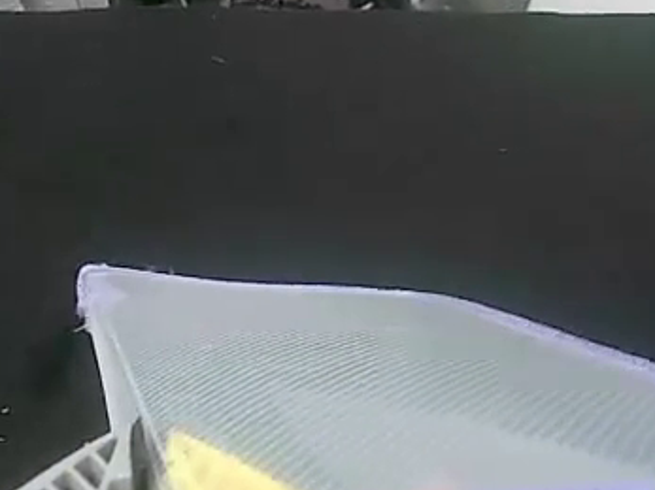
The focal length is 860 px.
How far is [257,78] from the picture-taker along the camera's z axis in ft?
1.286

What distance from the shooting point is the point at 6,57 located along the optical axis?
370mm

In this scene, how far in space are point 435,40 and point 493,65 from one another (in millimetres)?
31

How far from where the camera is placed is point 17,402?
0.258 meters

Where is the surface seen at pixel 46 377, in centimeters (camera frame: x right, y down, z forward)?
(-9.0, 4.3, 26.6)

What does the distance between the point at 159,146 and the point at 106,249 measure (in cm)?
6.1

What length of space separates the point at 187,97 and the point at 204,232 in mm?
80

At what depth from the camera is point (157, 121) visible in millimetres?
359

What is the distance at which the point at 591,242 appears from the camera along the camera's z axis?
0.359 meters

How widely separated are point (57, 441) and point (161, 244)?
0.089 meters

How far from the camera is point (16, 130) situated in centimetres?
34.0

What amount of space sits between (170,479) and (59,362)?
169 mm

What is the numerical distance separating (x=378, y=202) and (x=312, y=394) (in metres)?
0.165

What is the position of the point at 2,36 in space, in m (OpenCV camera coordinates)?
(-0.145, -0.094, 0.378)

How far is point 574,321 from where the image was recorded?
329 millimetres

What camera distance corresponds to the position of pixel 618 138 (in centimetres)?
41.0

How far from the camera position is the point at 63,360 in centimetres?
27.1

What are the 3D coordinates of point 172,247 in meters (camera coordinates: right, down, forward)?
(-0.057, 0.001, 0.314)
